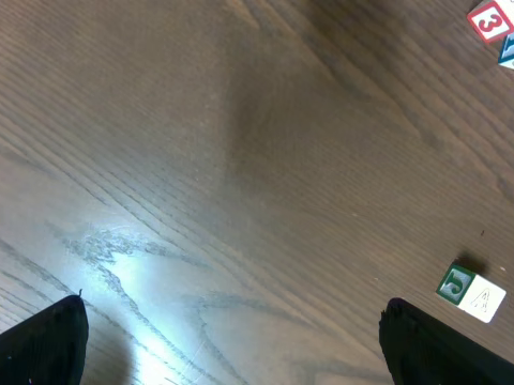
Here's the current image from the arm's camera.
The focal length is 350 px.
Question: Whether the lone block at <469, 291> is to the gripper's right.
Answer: yes

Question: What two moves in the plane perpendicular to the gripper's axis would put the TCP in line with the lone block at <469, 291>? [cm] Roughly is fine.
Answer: The gripper should go 18 cm to the right and 12 cm down.

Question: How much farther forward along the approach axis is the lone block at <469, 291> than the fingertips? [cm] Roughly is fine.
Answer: I'd say 14 cm.

